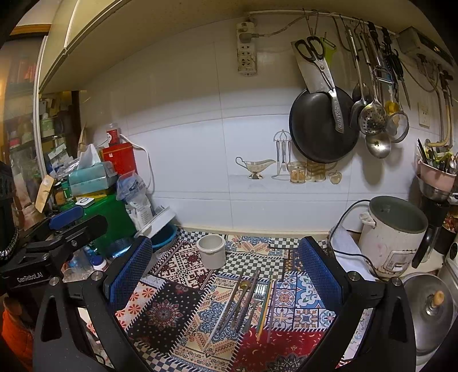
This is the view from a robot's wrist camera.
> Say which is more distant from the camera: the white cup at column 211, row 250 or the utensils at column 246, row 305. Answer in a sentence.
Depth comparison of the white cup at column 211, row 250 and the utensils at column 246, row 305: the farther is the white cup.
